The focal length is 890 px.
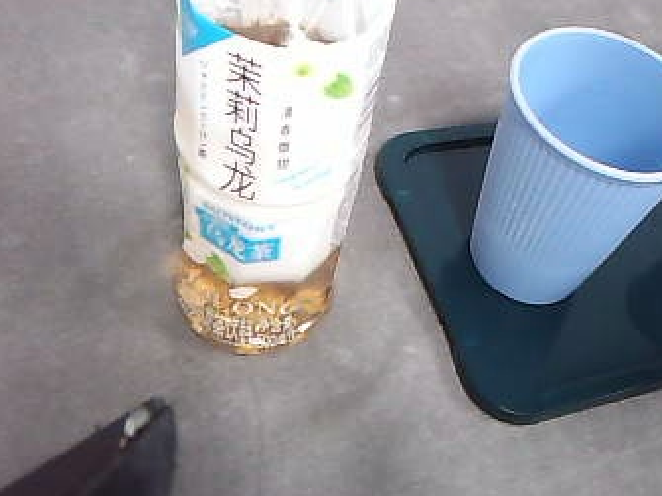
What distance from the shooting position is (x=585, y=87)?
37.6 centimetres

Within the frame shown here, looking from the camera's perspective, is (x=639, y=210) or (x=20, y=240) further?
(x=20, y=240)

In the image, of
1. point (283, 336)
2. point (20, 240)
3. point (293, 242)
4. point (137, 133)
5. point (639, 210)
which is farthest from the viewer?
point (137, 133)

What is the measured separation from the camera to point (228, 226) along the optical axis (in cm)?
30.8

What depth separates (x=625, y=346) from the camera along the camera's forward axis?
398mm

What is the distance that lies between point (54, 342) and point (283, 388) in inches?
3.54

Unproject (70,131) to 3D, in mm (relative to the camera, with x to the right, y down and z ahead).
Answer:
(-118, -54, 430)

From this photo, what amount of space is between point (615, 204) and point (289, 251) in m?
0.123

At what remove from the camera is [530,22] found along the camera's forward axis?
0.528m

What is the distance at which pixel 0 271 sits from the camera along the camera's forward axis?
38.5cm

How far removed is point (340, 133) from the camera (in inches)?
10.80

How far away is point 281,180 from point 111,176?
0.517 ft

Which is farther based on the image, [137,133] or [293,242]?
[137,133]

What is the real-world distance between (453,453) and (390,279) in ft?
0.278

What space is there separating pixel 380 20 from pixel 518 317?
0.620 ft

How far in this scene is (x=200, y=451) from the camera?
35.2cm

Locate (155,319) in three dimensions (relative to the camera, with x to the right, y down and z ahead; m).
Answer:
(-0.071, 0.029, 0.381)

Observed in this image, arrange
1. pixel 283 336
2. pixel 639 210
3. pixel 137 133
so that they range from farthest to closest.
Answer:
pixel 137 133 → pixel 283 336 → pixel 639 210

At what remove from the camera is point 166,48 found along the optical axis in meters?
0.469

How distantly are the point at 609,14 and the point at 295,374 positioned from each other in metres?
0.322

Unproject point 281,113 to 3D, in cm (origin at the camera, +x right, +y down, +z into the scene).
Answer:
(-1.4, -3.9, 26.0)

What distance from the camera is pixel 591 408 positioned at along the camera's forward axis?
0.381 m

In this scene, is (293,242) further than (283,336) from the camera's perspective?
No
